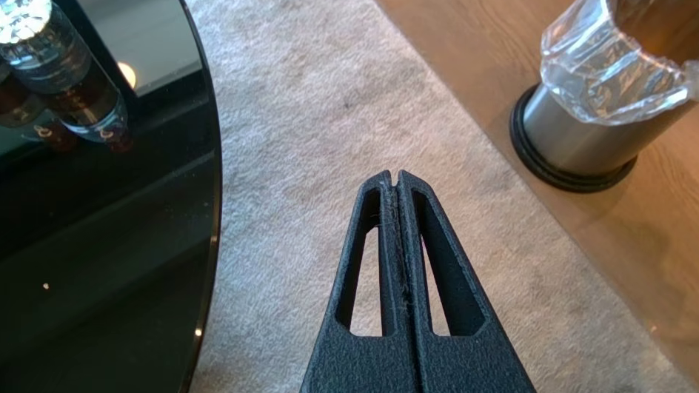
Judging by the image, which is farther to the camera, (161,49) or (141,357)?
(161,49)

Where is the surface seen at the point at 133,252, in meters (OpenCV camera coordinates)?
(-0.139, 0.036, 0.311)

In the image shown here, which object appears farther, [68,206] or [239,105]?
[239,105]

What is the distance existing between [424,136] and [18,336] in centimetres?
69.5

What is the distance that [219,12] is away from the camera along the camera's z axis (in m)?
0.972

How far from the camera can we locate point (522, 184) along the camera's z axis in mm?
837

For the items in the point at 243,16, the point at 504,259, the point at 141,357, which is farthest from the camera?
the point at 243,16

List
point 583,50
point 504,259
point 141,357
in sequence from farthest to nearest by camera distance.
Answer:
point 504,259 > point 583,50 > point 141,357

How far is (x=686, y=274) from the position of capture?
30.79 inches

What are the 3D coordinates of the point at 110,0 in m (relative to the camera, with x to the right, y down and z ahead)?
(-0.193, -0.159, 0.398)

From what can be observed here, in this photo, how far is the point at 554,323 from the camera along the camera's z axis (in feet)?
2.427

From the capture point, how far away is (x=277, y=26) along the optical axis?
37.90 inches

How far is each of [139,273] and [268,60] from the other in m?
0.694

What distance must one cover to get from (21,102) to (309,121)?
54.5 centimetres

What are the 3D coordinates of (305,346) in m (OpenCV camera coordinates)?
(-0.066, 0.225, 0.717)

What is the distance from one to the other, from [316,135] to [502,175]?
33.2 centimetres

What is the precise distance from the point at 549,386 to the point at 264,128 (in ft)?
2.038

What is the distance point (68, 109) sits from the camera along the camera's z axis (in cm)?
35.9

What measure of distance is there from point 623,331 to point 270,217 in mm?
585

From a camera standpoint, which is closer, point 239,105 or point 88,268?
point 88,268

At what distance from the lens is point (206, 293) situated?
29.9cm

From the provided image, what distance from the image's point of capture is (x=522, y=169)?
85.1 cm

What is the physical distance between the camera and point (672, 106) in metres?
0.534
